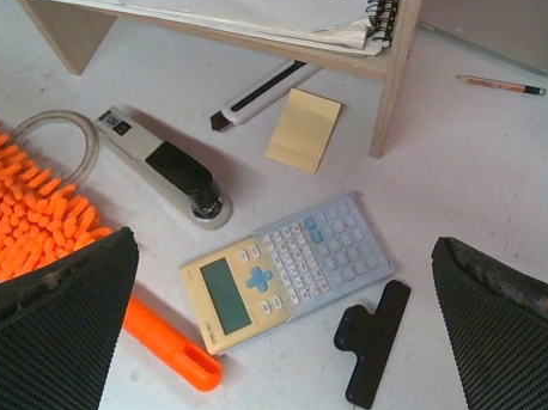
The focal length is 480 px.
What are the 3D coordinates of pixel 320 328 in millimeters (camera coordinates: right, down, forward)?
(37, 100, 386)

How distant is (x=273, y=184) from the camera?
0.437 metres

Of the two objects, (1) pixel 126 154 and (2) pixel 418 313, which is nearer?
(2) pixel 418 313

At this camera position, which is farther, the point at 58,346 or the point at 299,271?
the point at 299,271

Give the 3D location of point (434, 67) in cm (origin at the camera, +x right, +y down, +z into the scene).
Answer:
(16.5, -14.1, 47.4)

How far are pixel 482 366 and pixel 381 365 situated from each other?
11.08 inches

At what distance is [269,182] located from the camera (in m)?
0.438

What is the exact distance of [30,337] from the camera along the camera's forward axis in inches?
3.60

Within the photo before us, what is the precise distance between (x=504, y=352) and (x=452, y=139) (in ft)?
1.259

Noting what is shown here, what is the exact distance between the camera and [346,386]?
36.8 centimetres

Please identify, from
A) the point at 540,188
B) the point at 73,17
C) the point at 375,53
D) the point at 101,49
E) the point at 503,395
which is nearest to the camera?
the point at 503,395

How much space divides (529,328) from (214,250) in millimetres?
344

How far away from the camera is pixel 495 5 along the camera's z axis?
0.487m

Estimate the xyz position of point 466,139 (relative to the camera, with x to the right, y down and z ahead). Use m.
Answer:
(0.182, -0.063, 0.441)

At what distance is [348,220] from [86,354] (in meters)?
0.309

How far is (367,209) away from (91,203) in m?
0.253

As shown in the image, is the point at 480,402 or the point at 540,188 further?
the point at 540,188

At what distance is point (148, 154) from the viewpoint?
0.400 metres

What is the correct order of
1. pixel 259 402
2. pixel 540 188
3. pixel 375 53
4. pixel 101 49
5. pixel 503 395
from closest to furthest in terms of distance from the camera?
pixel 503 395
pixel 375 53
pixel 259 402
pixel 540 188
pixel 101 49

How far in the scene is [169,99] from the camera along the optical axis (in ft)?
1.575

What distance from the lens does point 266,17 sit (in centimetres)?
33.3

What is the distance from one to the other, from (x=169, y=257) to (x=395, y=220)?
0.659ft

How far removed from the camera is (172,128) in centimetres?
46.7
